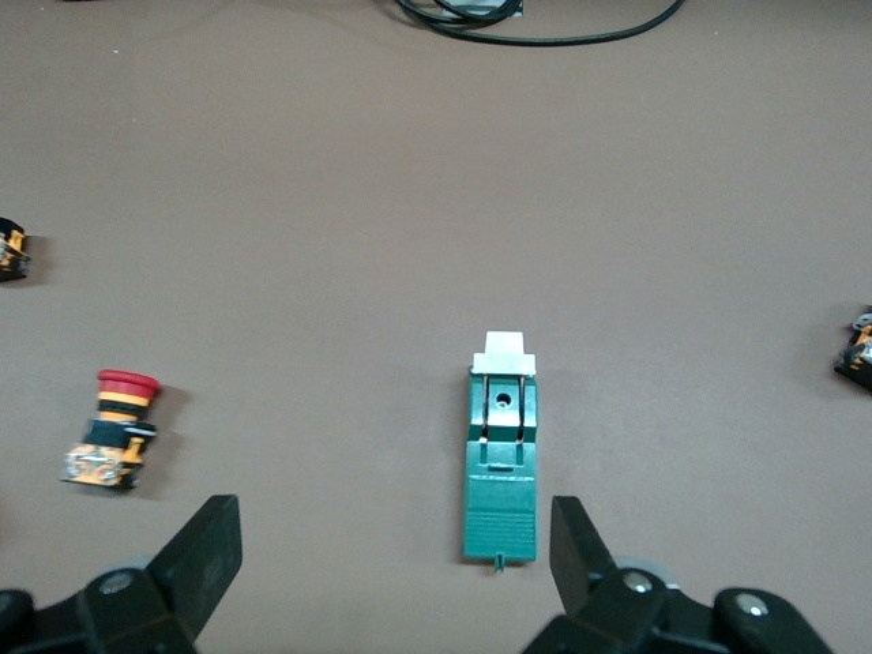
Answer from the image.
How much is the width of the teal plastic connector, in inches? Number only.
1.7
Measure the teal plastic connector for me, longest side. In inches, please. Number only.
5.6
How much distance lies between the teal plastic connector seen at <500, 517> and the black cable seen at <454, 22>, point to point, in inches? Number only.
17.1
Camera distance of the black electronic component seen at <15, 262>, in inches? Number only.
15.9
